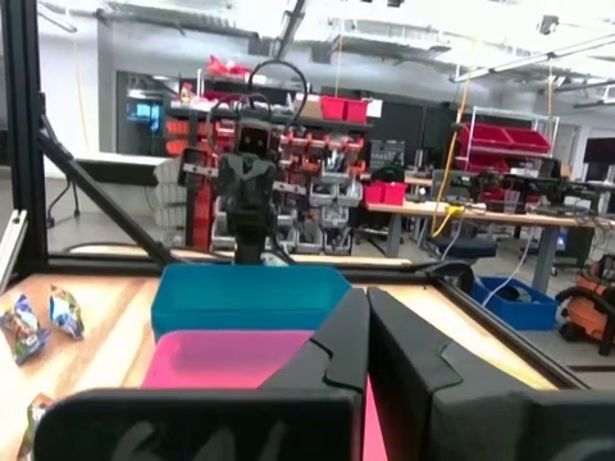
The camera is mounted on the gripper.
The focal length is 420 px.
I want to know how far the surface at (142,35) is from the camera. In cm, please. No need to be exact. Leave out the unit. 465
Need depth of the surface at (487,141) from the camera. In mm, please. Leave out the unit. 3763
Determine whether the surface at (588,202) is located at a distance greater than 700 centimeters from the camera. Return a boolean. False
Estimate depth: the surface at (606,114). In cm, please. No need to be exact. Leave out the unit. 487
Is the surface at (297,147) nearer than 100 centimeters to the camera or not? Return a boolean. False
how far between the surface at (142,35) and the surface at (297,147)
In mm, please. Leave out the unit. 3448
